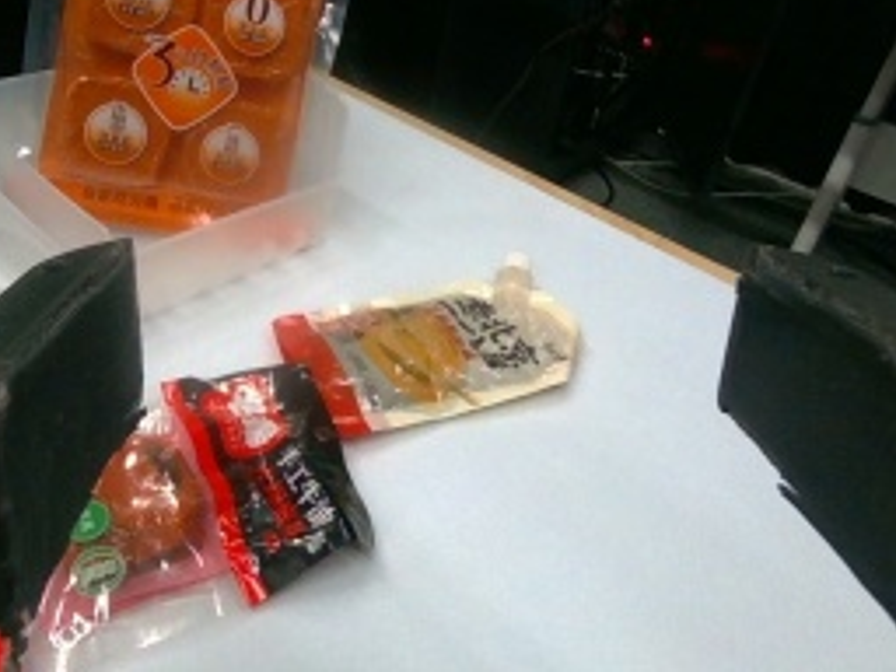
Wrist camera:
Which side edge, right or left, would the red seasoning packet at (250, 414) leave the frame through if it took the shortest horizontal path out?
left
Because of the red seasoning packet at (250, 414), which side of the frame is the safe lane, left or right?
right
